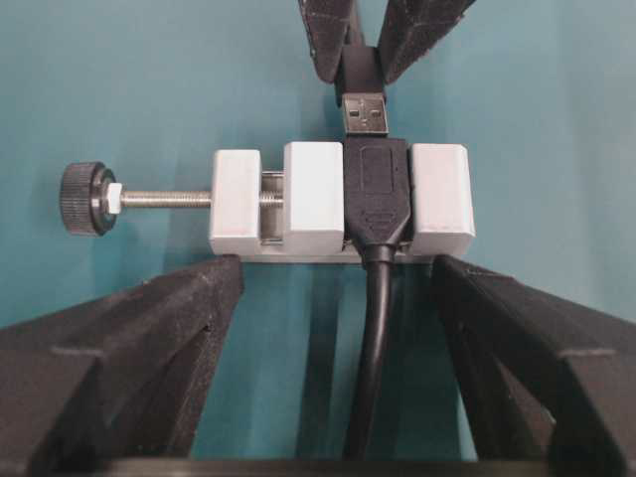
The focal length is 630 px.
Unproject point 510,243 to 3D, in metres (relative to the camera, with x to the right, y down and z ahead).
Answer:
(0.056, 0.003, 0.175)

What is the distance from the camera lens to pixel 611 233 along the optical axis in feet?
0.58

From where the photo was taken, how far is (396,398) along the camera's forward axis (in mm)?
158

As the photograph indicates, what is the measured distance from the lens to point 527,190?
182mm

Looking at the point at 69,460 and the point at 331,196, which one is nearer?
the point at 69,460

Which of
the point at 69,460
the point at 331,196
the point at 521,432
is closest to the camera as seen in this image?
the point at 69,460

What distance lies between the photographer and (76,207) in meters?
0.15

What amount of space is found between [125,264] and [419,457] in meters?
0.09

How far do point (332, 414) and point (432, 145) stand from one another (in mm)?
72

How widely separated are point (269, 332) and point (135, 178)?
0.197 feet

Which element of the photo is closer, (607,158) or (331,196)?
(331,196)

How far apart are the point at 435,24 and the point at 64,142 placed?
11.2 centimetres

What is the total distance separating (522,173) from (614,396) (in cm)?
11.8

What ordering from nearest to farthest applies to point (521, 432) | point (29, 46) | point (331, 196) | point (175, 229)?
point (521, 432), point (331, 196), point (175, 229), point (29, 46)

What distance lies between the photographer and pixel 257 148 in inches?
7.33

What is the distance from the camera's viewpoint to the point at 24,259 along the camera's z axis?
172 mm

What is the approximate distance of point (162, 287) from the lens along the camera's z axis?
0.385ft

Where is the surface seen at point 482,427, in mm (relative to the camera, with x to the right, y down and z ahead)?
(38, 42, 137)

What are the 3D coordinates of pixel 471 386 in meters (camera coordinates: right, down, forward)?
(0.037, 0.034, 0.142)

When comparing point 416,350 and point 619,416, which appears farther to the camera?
point 416,350

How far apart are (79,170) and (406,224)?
0.08m

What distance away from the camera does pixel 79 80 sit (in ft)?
0.64

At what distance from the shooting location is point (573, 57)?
0.657 feet
